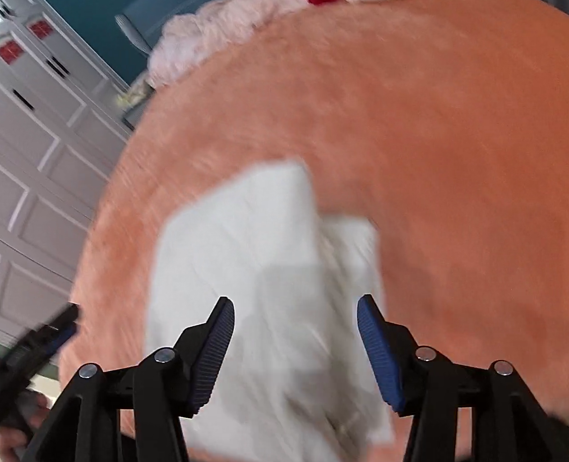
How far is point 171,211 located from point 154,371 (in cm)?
54.3

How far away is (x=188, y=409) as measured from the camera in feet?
0.204

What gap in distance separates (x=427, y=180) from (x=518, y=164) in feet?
0.416

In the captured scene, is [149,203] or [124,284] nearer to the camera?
[124,284]

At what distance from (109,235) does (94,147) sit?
124.7 cm

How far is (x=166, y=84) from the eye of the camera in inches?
50.52

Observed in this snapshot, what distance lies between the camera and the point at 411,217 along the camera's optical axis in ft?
0.958

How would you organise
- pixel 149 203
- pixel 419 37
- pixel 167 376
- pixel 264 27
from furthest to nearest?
pixel 264 27 → pixel 149 203 → pixel 419 37 → pixel 167 376

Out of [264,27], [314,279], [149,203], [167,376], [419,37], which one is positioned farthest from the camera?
[264,27]

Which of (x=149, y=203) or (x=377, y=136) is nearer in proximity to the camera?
(x=377, y=136)

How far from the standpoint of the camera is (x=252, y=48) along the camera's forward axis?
0.909 m

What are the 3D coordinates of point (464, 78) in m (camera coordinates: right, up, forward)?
(0.304, 0.260, 0.348)

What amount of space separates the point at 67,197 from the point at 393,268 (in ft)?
5.538

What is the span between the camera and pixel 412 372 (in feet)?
0.225

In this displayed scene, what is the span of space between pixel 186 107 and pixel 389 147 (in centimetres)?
80.3

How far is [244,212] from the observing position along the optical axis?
0.815ft

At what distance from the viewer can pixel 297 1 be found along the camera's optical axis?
952 millimetres

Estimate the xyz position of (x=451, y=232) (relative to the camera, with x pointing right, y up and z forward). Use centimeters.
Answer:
(17.8, -0.2, 25.8)

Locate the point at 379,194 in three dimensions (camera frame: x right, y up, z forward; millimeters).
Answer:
(118, 45, 329)

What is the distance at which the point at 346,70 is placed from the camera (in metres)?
0.513

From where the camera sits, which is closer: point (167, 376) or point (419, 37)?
point (167, 376)

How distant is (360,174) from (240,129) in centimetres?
33.9

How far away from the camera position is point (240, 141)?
0.558m
